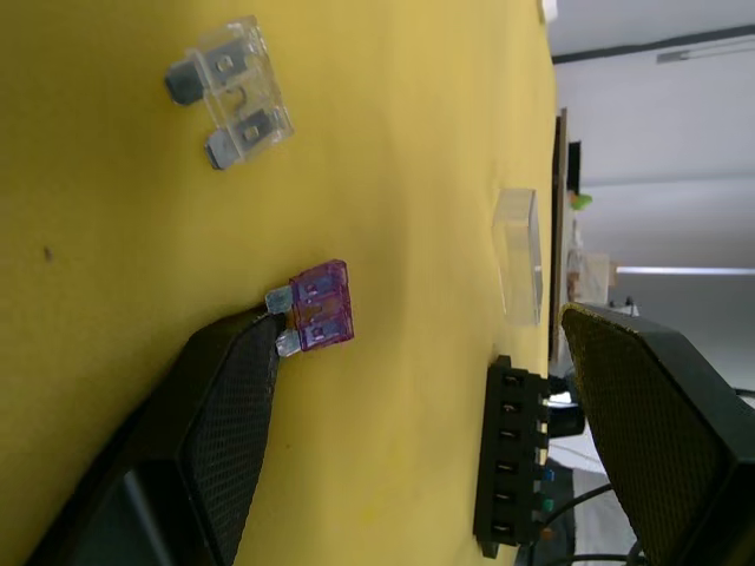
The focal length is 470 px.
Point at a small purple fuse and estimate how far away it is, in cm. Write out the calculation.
Position in the image: (315, 294)
Edge pixels: (303, 272), (321, 346)
Span in pixels = √((321 - 303)² + (346 - 272)²) = 76 px
True span ≈ 1.5 cm
Depth = focal length × true span / span in pixels = 470 × 1.5 / 76 = 9.3 cm
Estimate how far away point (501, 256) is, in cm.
27.3
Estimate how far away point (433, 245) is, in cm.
16.6
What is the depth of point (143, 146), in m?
0.064
